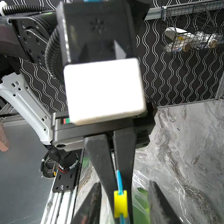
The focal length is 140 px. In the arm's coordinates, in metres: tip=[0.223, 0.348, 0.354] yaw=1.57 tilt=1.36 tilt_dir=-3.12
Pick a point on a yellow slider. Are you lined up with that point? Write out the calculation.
Yellow slider: pixel (120, 203)
Spot straight below the gripper: (126, 190)
Gap right in the picture ≈ -0.005 m
Gap up in the picture ≈ -0.006 m
Picture right, in the arm's axes = (cos(yaw), sin(yaw)) = (cos(1.57), sin(1.57)) = (0.001, 1.000)
Picture up, in the arm's axes = (-sin(yaw), cos(yaw)) = (-1.000, 0.001)
Move = gap right * picture right + gap up * picture up = -0.005 * (0.001, 1.000) + (-0.006) * (-1.000, 0.001) = (0.006, -0.005) m
Goal = tip + move = (0.223, 0.348) + (0.006, -0.005) = (0.229, 0.343) m
Length of the move = sqrt(0.006^2 + (-0.005)^2) = 0.008 m
Lined up (within 0.02 m)? 0.008 < 0.02, so yes
